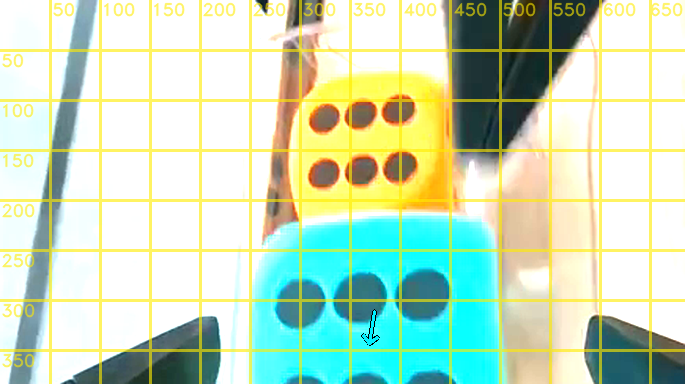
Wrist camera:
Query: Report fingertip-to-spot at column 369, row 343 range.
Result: 40 mm
